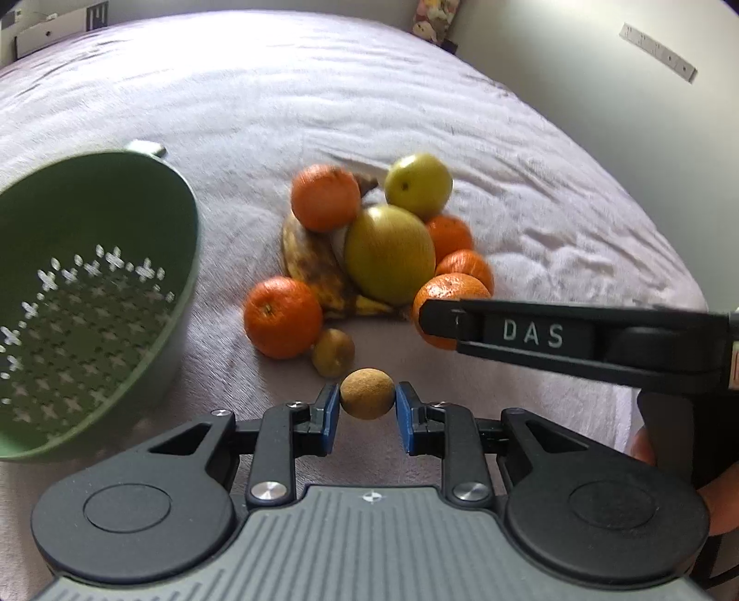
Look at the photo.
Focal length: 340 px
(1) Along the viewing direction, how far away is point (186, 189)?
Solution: 16.0 cm
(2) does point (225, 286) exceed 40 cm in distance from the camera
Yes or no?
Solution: no
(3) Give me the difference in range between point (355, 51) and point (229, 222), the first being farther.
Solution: 42.7 cm
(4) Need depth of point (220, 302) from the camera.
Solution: 21.3 cm
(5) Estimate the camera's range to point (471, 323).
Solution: 11.3 cm
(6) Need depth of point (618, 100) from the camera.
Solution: 107.5 cm
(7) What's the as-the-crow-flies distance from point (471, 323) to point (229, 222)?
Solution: 21.5 cm
